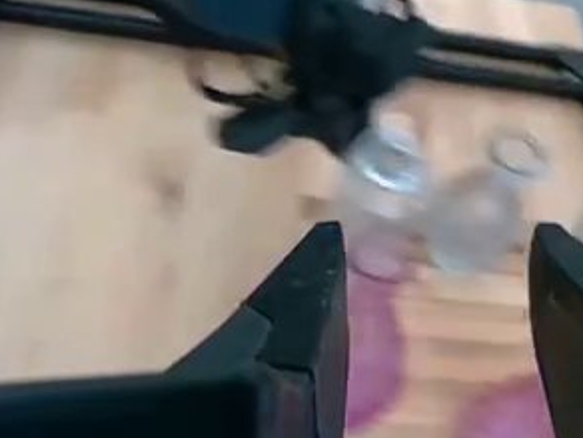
I'd like the distance from the camera to the point at (342, 75). Use millimeters. Reply in plain English. Answer: The point at (342, 75) sits 420 mm from the camera.
Tell me how far into the scene the point at (78, 249) sits, measured from the camera. Use millimeters. Reply in plain English. Answer: The point at (78, 249) has a depth from the camera of 609 mm.
So how far away from us is the point at (142, 287) in this picture? Use millimeters. Reply in plain English. Answer: The camera is separated from the point at (142, 287) by 595 mm.
What is the distance between the camera and the point at (188, 307)? Use millimeters. Reply in plain English. Answer: The camera's distance to the point at (188, 307) comes out to 591 mm.
Give me the range from the camera to the point at (330, 97). Use millimeters. Reply in plain English. Answer: The point at (330, 97) has a depth from the camera of 429 mm.
the point at (200, 223) further from lens than the point at (44, 45) Answer: No.
